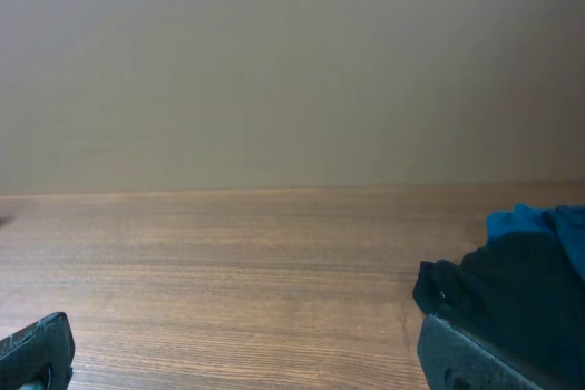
The black garment at (514, 295) is located 322 millimetres from the end effector's fingertips.
